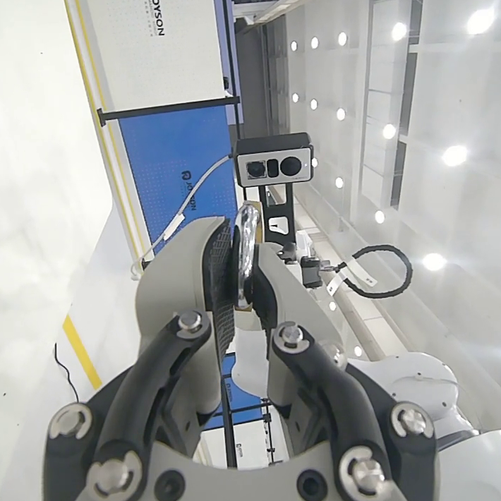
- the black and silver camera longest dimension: 6.4 cm
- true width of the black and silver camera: 4.0 cm
